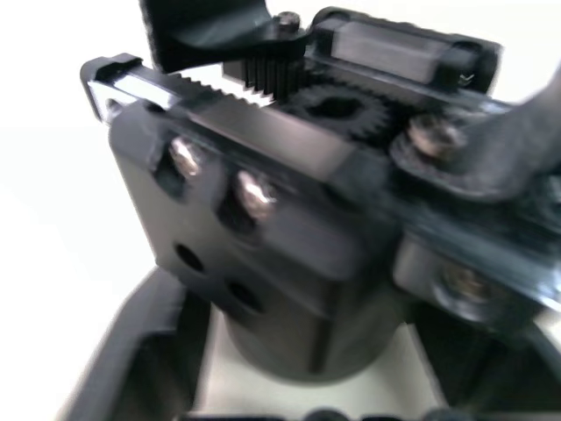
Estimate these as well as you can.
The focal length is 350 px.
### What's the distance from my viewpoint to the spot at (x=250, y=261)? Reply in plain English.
About 5 centimeters from the camera.

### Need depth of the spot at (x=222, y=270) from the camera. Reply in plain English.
Its depth is about 5 centimeters.

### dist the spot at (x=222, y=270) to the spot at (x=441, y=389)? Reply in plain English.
~5 centimeters

